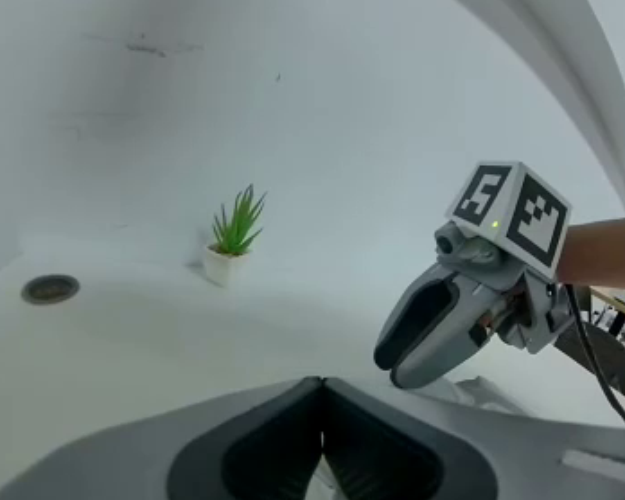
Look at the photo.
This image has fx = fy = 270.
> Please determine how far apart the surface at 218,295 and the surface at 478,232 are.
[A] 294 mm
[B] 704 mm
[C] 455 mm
A
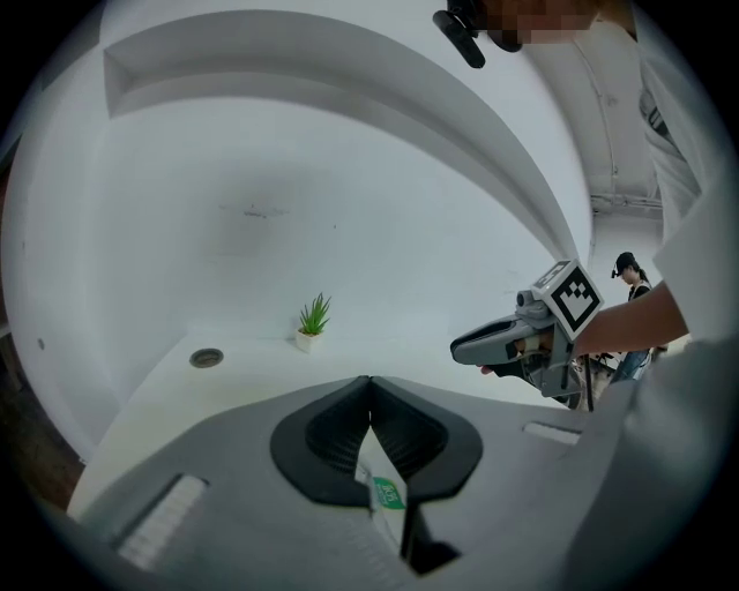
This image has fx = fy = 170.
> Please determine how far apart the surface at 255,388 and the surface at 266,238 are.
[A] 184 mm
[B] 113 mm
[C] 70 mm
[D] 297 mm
D
